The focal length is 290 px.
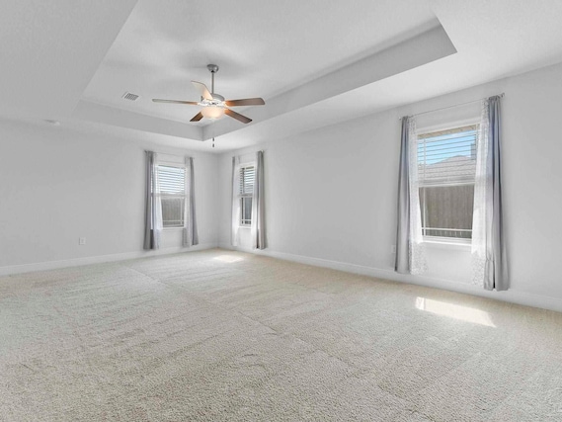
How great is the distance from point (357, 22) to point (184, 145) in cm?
484

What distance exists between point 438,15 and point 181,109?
4189 millimetres

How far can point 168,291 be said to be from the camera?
12.5 feet

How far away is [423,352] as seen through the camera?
2.21 m

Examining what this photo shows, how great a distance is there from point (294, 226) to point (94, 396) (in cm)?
444

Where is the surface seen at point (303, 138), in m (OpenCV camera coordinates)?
(0.44, -1.40, 5.65)

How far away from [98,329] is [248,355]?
1483 mm

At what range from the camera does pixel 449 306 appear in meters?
3.20

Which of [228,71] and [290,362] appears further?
[228,71]

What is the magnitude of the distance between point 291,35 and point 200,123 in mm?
3482

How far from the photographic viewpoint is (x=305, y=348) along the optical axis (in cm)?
227

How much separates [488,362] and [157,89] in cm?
495

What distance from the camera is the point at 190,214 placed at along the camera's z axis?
709cm

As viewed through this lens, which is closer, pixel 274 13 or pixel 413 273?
pixel 274 13

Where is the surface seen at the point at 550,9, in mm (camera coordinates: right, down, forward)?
(2047, -1529, 2184)

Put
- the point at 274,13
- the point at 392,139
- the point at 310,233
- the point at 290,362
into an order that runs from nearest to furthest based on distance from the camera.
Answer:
the point at 290,362 < the point at 274,13 < the point at 392,139 < the point at 310,233

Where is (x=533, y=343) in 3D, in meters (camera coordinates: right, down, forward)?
(2.05, 1.07, 2.34)

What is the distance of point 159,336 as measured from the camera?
249 cm

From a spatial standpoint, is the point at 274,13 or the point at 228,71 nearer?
the point at 274,13

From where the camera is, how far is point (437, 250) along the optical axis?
3.92 metres

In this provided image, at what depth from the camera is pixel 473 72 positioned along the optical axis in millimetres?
3201

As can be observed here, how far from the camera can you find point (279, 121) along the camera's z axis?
4884mm

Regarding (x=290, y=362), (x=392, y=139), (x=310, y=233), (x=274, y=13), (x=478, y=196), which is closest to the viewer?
(x=290, y=362)
